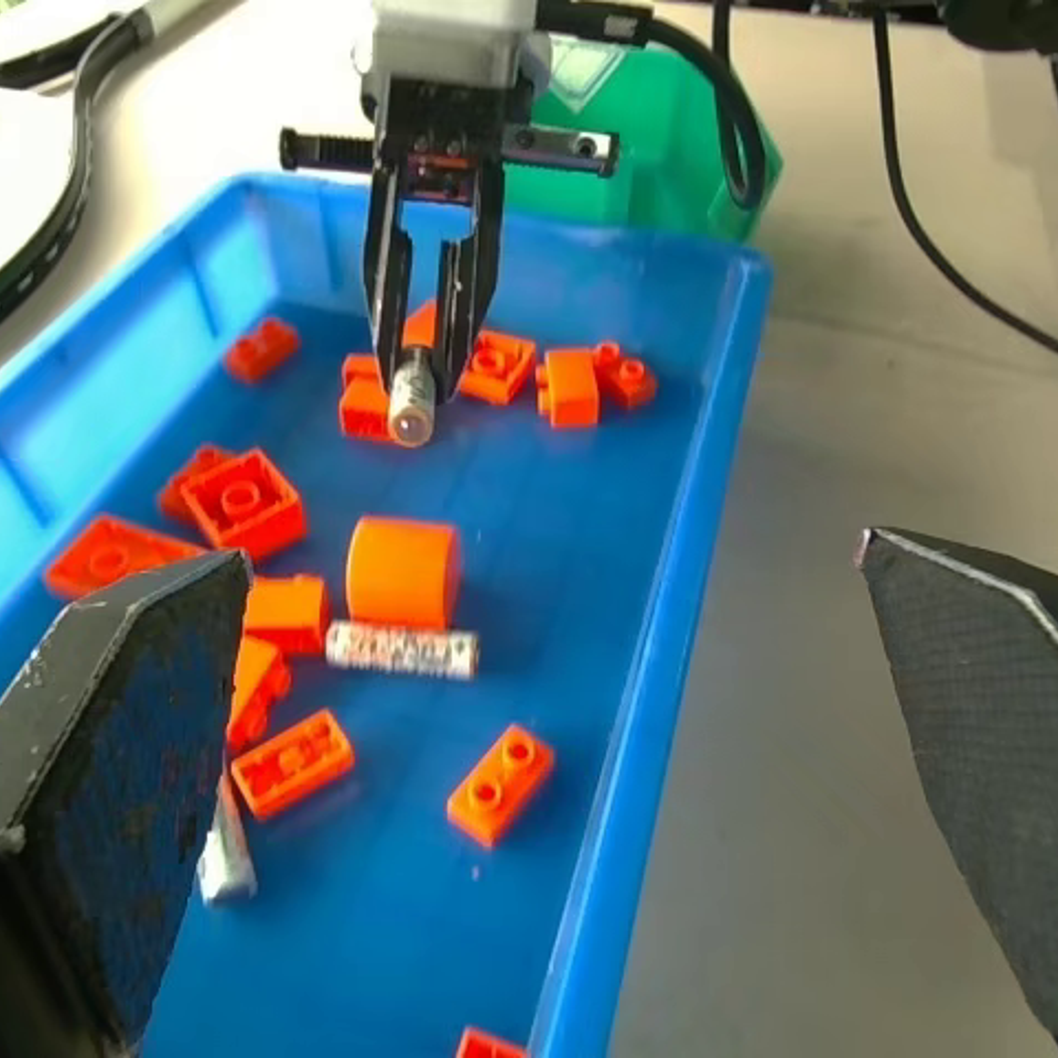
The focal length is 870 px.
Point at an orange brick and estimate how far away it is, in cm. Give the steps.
Pixel: (305, 759)
Edge pixels: (243, 793), (345, 735)
Span in the image = sqrt((345 - 243)^2 + (793 - 735)^2) = 117 px
Physical span ≈ 3.1 cm
Depth = focal length * physical span / span in the image = 870 * 3.1 / 117 = 23.1 cm
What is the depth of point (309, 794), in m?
0.241
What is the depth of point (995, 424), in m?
0.345
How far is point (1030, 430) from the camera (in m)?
0.343
